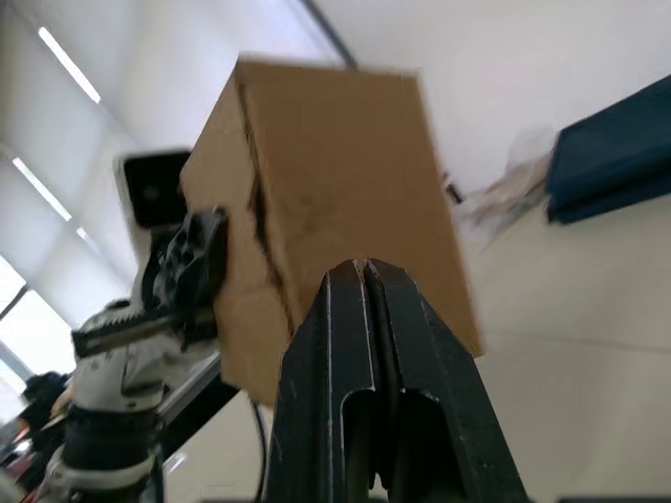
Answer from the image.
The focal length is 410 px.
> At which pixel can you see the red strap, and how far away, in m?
not in view
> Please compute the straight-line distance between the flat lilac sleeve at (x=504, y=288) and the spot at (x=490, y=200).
no flat lilac sleeve visible
> What's the as-the-crow-flies distance from the spot at (x=372, y=113) to the spot at (x=426, y=237)?
0.042 m
